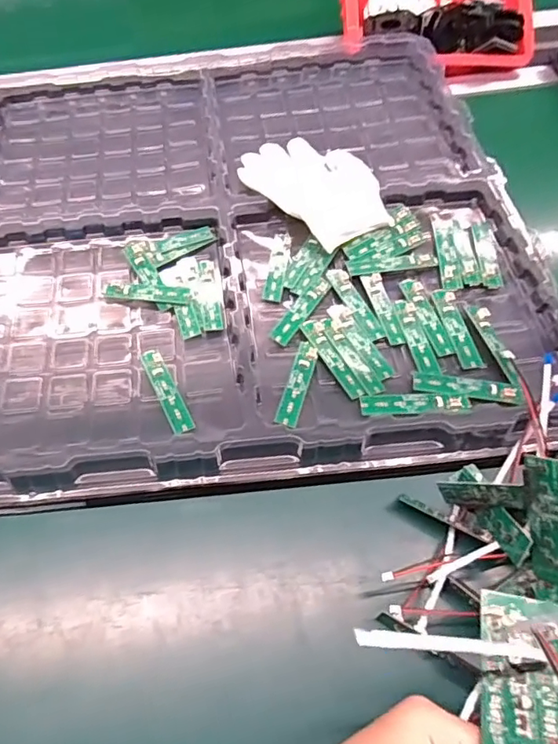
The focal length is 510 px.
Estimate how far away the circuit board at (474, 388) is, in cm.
41.6
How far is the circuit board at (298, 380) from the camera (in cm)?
42.9
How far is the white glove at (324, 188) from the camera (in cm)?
54.4
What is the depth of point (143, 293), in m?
0.48
